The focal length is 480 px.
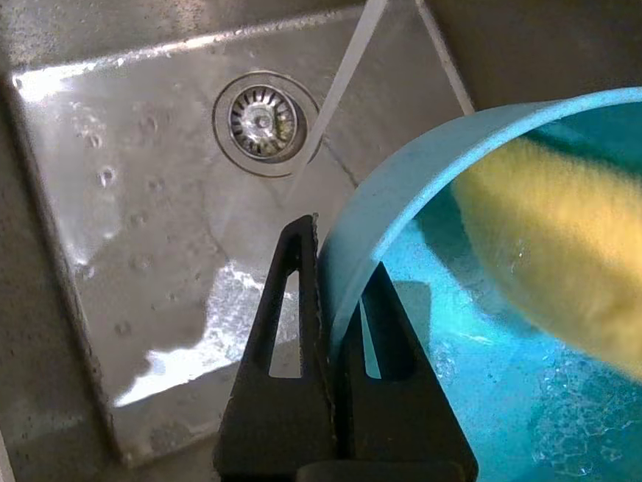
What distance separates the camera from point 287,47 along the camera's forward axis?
52.0 cm

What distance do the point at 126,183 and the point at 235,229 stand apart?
111mm

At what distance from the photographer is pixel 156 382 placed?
1.330 ft

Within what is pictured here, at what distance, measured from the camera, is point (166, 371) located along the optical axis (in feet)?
1.347

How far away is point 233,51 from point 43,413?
388 mm

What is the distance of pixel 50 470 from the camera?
0.240m

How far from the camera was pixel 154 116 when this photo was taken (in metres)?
0.459

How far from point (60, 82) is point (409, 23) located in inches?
14.97

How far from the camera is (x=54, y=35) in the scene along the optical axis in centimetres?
40.3

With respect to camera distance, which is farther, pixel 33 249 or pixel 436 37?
pixel 436 37

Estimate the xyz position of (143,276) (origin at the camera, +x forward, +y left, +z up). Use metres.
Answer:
(0.423, 0.160, -0.031)

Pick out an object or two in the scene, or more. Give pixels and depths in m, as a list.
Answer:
- drain strainer (262, 121): 0.495 m

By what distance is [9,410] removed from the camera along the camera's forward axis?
0.709ft

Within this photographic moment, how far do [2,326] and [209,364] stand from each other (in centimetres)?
20.6

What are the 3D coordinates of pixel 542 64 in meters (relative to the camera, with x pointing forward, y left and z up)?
(0.469, -0.203, 0.163)

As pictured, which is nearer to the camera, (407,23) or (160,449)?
(160,449)

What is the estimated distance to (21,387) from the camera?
240mm

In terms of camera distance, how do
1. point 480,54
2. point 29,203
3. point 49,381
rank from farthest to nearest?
1. point 480,54
2. point 29,203
3. point 49,381
